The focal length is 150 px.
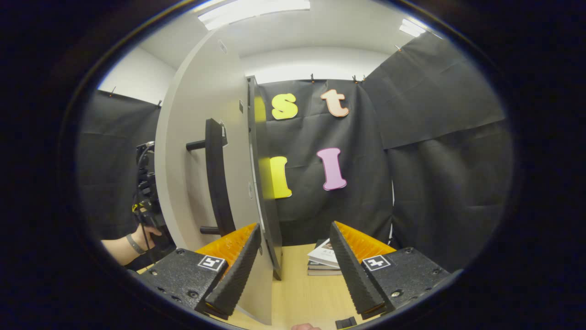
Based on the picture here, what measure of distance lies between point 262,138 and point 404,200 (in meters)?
0.854

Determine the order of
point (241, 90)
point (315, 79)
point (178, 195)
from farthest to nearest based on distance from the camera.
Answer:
1. point (315, 79)
2. point (241, 90)
3. point (178, 195)

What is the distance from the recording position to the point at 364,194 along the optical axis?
2.714 ft

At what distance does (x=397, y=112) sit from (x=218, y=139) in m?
0.900

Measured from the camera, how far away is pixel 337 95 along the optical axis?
2.975 ft

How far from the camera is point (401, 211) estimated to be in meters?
0.677

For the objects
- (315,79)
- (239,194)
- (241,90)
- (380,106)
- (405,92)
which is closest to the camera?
(239,194)

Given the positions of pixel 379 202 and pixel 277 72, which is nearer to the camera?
pixel 379 202

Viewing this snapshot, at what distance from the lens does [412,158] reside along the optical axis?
588mm

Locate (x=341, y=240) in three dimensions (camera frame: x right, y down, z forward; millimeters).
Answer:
(39, 68, 102)

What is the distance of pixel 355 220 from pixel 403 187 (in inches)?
15.25

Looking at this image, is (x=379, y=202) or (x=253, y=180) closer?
(x=253, y=180)

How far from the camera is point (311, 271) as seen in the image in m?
0.471

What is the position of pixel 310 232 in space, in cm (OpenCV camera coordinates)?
(10.3, 47.0, 86.0)

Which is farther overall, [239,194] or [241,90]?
[241,90]

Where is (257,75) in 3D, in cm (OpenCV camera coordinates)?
(-32.2, -92.2, 100.4)

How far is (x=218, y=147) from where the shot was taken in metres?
0.122

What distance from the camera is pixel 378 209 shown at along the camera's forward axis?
79.9cm

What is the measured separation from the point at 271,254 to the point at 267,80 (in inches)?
51.49

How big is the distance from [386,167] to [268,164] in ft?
2.350

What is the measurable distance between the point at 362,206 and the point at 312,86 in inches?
41.08

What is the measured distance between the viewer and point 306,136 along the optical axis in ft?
3.031

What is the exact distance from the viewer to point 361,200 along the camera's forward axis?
82.9 cm
